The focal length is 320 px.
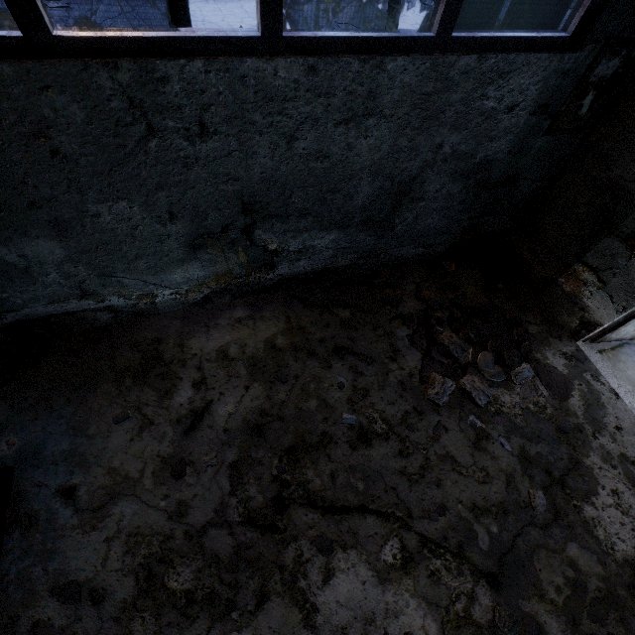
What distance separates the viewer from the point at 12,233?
2578mm

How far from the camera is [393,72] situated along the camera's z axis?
2.45m

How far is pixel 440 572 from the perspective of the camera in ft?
9.29

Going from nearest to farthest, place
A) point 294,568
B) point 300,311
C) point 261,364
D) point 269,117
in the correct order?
1. point 269,117
2. point 294,568
3. point 261,364
4. point 300,311

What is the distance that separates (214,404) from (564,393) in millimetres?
4155

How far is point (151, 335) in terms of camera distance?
3801mm

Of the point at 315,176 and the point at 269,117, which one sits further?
the point at 315,176

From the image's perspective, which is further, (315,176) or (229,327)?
(229,327)

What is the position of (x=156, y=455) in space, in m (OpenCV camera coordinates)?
(-1.58, 1.36, 3.12)

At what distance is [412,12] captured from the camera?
39.3 feet

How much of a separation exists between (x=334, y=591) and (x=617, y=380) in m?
4.23

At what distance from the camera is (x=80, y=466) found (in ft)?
9.88

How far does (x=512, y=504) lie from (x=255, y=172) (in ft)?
13.2

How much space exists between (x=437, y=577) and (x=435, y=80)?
425 centimetres

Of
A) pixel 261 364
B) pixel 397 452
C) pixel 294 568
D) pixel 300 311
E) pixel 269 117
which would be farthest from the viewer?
pixel 300 311

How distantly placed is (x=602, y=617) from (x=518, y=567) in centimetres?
74

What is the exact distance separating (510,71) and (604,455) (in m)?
4.04

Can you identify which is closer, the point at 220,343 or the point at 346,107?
the point at 346,107

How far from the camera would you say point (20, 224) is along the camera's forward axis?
2539mm

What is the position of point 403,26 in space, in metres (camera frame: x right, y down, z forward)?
(2.98, -10.11, 11.02)

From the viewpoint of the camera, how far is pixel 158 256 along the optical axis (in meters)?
3.22

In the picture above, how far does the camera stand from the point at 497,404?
3.74m

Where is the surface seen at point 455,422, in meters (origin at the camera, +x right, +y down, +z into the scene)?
(1.56, 1.18, 3.58)
